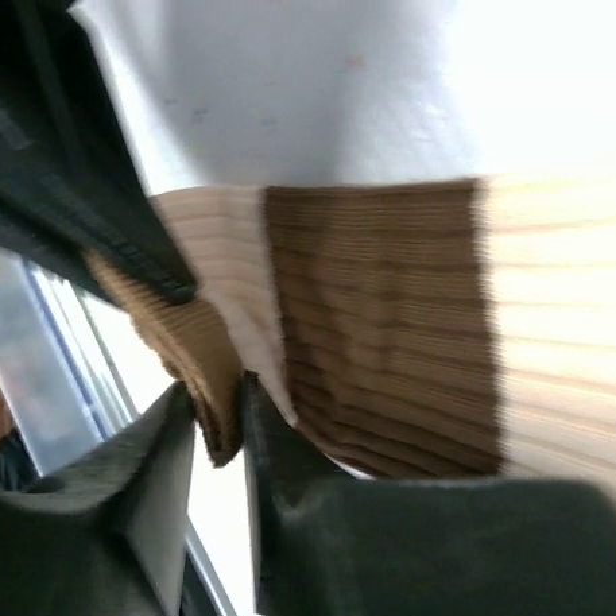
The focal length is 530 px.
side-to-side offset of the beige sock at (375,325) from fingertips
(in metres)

right: 0.037

